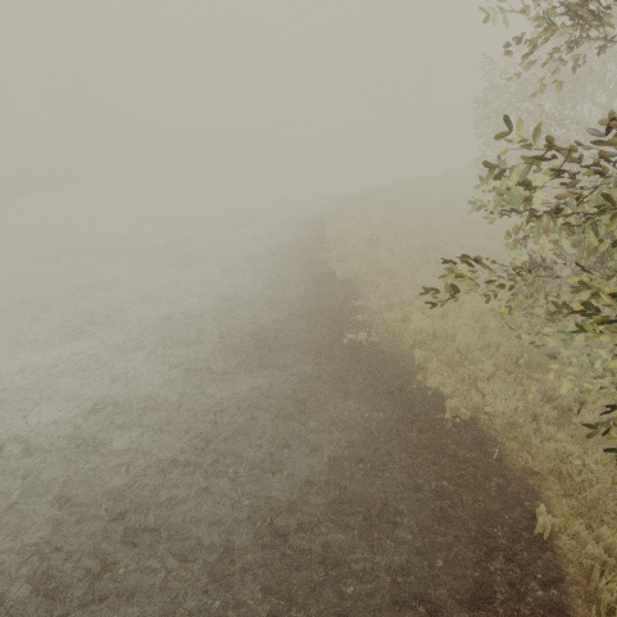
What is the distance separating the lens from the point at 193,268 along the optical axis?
14.7 metres

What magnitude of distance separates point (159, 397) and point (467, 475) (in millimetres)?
5828

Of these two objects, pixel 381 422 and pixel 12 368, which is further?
pixel 12 368

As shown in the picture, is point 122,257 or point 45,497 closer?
point 45,497

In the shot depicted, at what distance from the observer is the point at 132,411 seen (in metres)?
7.75

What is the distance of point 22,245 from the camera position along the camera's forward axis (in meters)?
18.3

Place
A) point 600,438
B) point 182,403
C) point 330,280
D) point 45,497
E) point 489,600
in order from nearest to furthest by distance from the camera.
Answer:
point 489,600 → point 45,497 → point 600,438 → point 182,403 → point 330,280

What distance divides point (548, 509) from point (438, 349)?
404 centimetres

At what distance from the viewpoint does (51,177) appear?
28.9m

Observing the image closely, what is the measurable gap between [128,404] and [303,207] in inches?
637

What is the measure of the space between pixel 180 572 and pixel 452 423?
15.7ft

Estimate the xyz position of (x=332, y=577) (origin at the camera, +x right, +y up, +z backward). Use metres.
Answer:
(0.30, -3.26, -4.68)

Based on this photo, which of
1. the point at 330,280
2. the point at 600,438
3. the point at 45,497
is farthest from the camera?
the point at 330,280

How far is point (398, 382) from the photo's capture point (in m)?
8.05

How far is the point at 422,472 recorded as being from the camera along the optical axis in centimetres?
604

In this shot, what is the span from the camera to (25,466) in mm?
6601

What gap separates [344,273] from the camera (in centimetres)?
1294

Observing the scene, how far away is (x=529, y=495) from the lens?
5565 mm

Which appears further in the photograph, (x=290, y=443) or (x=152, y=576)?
(x=290, y=443)

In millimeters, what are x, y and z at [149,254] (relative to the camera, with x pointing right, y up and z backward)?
(-6229, 2041, -16357)
